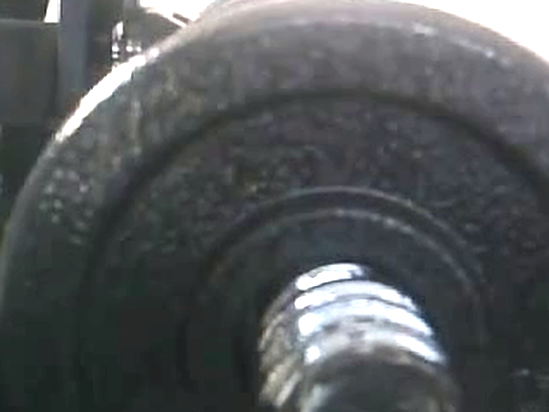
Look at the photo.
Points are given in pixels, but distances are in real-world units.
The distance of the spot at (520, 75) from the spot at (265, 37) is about 3 cm.
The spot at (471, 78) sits 9 cm from the camera.
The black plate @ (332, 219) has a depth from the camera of 9 cm.
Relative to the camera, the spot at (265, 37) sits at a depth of 9 cm.
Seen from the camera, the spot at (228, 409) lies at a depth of 10 cm.
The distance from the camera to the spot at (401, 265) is 9 cm.
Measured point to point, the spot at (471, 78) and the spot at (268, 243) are 3 cm apart.
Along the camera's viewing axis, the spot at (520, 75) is 9 cm out.
